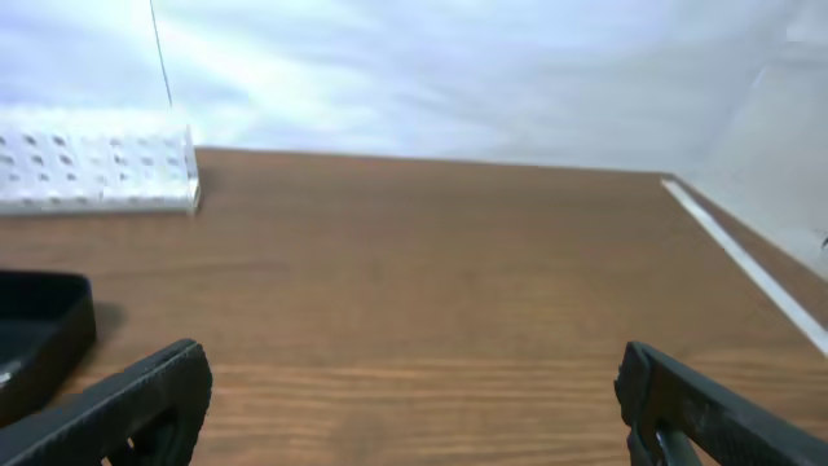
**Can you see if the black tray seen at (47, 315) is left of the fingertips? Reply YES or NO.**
YES.

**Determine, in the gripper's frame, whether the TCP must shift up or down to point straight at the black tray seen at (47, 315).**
down

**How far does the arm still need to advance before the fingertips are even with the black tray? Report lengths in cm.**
16.5

